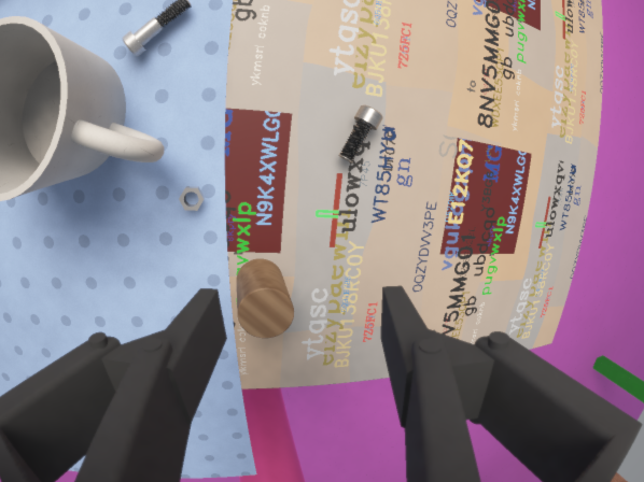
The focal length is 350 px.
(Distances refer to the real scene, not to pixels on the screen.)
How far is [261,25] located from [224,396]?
0.25 m

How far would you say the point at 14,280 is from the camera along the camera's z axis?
18.0cm

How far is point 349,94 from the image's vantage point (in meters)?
0.20

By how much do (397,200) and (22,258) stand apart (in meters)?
0.26

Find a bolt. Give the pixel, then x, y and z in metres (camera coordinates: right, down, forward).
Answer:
(361, 130), at (0.023, -0.064, 0.199)

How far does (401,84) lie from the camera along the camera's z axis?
8.13 inches

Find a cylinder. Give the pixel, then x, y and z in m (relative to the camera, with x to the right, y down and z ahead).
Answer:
[263, 299], at (-0.030, 0.030, 0.177)

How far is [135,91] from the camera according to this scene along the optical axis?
0.561ft

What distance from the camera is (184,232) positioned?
7.94 inches

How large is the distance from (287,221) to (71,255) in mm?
143

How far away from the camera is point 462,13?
0.656 ft

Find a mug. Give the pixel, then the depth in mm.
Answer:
[27, 112], 152 mm

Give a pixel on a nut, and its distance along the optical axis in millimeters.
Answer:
[186, 203], 193 millimeters

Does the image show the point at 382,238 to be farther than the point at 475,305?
No

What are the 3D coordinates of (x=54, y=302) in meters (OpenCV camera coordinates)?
(-0.183, 0.044, 0.191)

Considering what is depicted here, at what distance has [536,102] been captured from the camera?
0.767ft

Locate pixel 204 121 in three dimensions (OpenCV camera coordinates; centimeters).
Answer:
(-6.8, -6.7, 18.6)

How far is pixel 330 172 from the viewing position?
213 mm

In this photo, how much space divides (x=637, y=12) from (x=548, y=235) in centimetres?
219.0

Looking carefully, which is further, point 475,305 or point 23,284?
point 475,305
